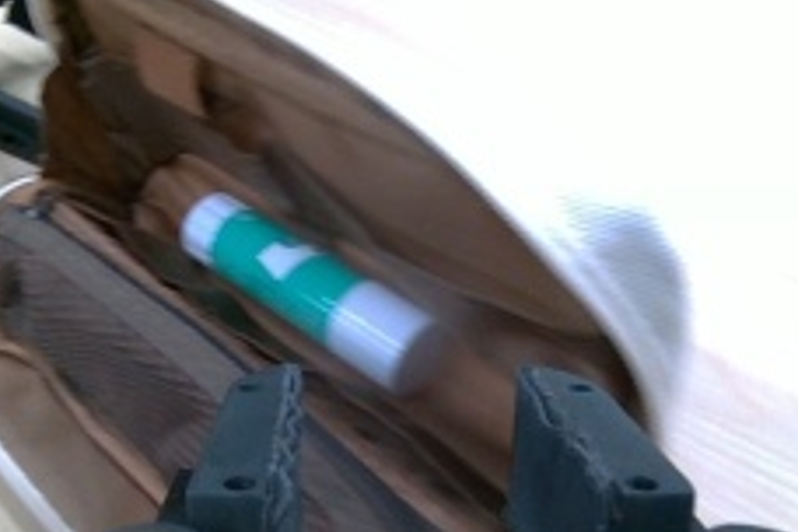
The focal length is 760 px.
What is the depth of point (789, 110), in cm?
29.2
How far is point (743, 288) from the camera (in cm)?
24.4
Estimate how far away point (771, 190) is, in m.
0.268
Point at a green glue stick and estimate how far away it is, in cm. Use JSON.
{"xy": [372, 327], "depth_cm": 19.0}
